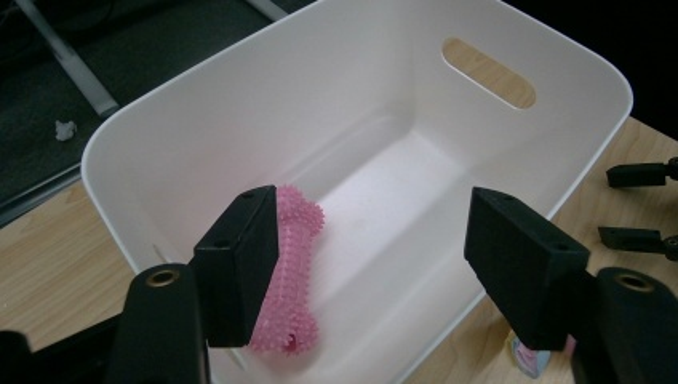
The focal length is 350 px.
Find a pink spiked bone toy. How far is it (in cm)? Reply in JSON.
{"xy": [290, 271], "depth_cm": 23.8}
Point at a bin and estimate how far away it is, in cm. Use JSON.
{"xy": [199, 120], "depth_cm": 21.2}
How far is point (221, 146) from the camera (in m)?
0.240
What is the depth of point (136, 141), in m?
0.186
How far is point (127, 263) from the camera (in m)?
0.286
